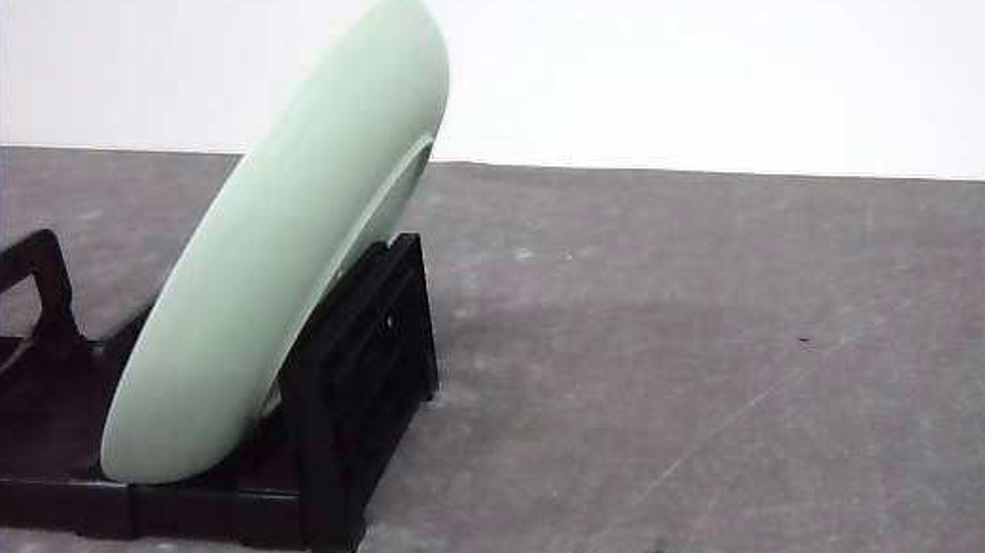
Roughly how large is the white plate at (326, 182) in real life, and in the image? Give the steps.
Actual span ≈ 17.4 cm
Edge pixels: (118, 478), (436, 28)
Apparent span = √((436 - 118)² + (478 - 28)²) = 551 px
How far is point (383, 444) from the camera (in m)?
0.35
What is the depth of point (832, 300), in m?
0.50
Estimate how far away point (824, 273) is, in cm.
53.3
